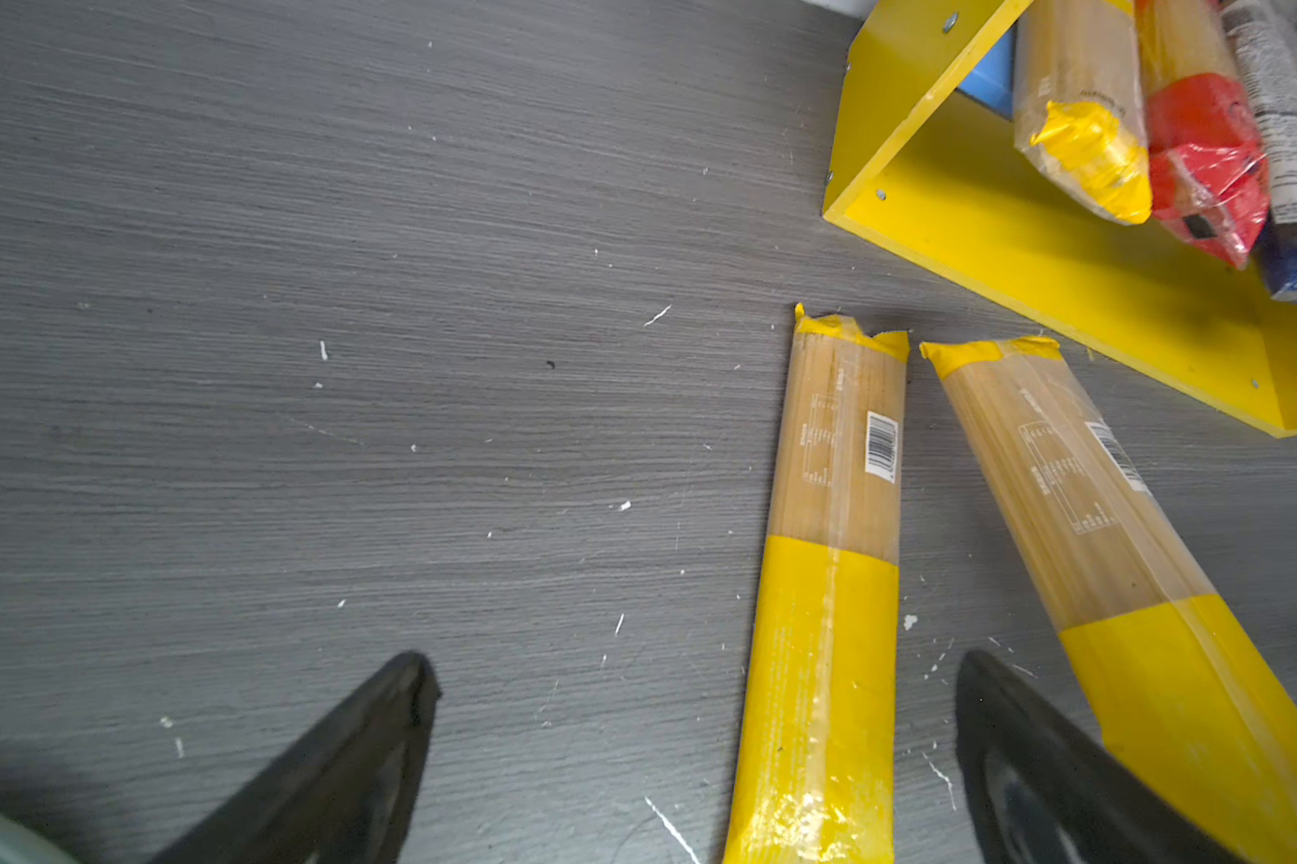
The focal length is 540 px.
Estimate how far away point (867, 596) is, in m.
0.30
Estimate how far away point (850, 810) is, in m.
0.27
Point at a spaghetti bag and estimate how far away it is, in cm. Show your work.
Position in the image: (1078, 118)
Edges: (1014, 81), (1138, 70)
Span in the image = √((1138 − 1014)² + (81 − 70)²) = 124 px
Actual span ≈ 6.6 cm
Distance = focal length × actual span ÷ span in the image = 540 × 6.6 ÷ 124 = 28.7 cm
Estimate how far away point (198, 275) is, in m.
0.28
